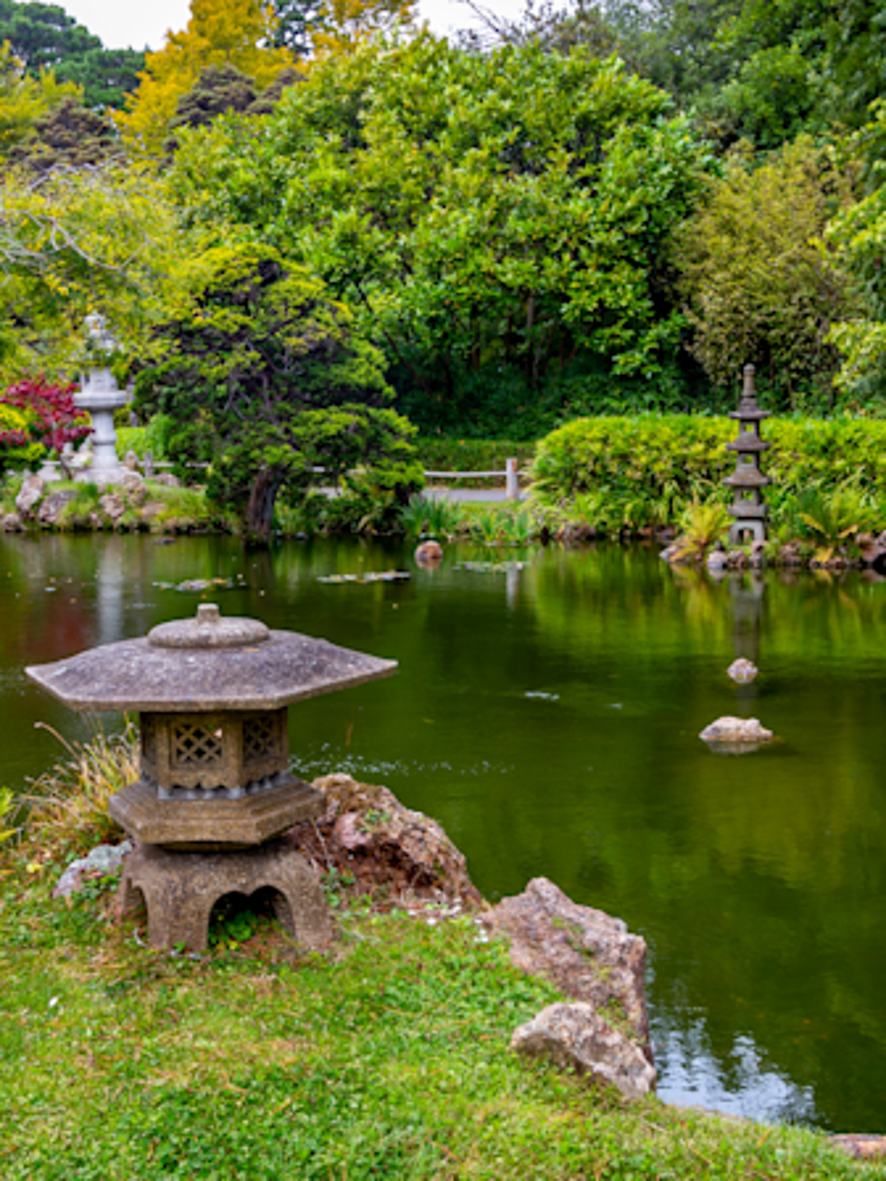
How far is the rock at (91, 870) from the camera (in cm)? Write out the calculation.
Edge pixels: (54, 887), (131, 849)
Physical span ≈ 33.6 cm
Apparent span = √((131 - 54)² + (887 - 849)²) = 86 px
Focal length ≈ 1230 px
Depth = focal length × physical span / apparent span = 1230 × 33.6 / 86 = 480.6 cm
